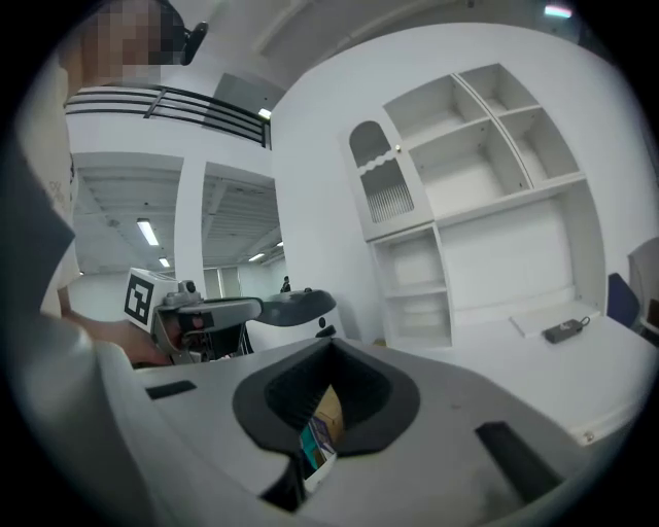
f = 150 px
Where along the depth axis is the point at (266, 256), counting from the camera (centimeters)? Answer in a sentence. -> Looking through the camera, the point at (266, 256) is about 566.0 cm away.
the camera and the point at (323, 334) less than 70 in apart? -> Yes
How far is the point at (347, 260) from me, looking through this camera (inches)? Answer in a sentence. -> From the viewpoint of this photo, the point at (347, 260) is 42.0 in away.
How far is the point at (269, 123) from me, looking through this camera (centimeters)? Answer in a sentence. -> Seen from the camera, the point at (269, 123) lies at a depth of 193.7 cm.
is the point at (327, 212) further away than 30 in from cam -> Yes
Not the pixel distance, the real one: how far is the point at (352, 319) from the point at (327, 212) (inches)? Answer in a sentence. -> From the point at (352, 319) to the point at (327, 212) it is 32.2 in.
